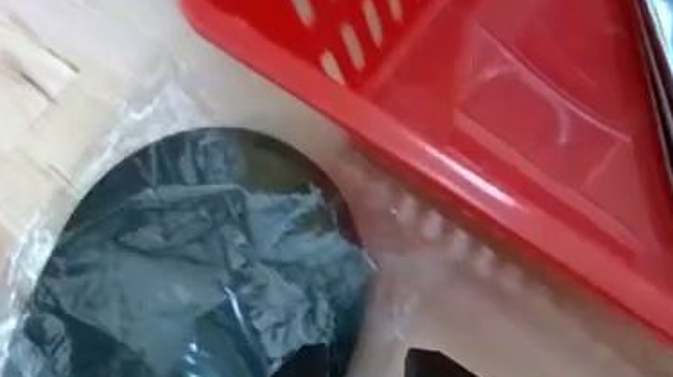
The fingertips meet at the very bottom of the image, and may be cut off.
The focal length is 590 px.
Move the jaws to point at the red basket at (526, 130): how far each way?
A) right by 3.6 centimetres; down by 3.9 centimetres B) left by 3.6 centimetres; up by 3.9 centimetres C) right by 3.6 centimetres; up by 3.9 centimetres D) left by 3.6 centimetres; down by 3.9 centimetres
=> C) right by 3.6 centimetres; up by 3.9 centimetres
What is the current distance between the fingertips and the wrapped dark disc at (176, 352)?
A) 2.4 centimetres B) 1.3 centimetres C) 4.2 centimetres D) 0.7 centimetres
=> C) 4.2 centimetres
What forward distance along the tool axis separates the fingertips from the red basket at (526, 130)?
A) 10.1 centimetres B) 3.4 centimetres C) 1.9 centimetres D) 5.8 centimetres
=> B) 3.4 centimetres
